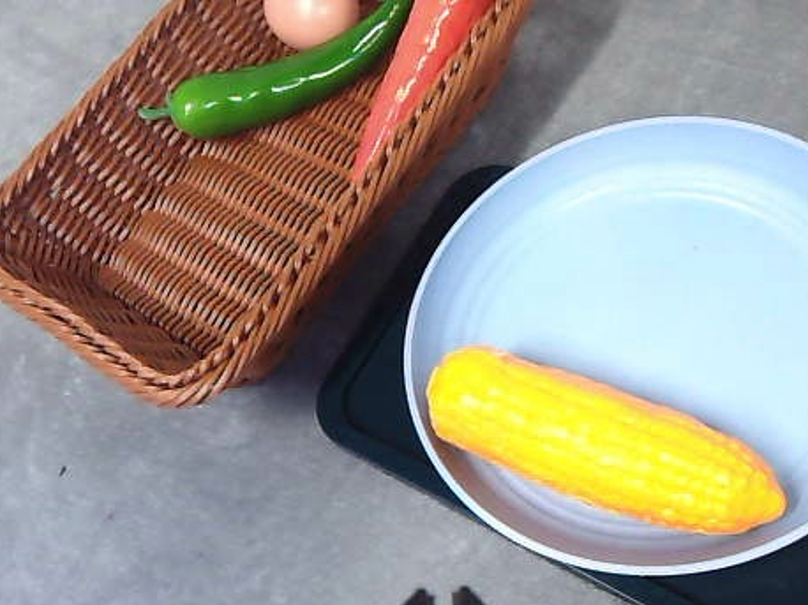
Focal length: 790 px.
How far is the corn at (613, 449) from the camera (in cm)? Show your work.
Actual size ~ 13.5 cm
Edge pixels: (428, 383), (784, 511)
Size in the image = sqrt((784 - 428)**2 + (511 - 383)**2) = 378 px
Distance = focal length * actual size / size in the image = 790 * 13.5 / 378 = 28.2 cm
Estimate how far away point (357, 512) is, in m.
0.346
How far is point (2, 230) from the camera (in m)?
0.396
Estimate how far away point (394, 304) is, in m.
0.381
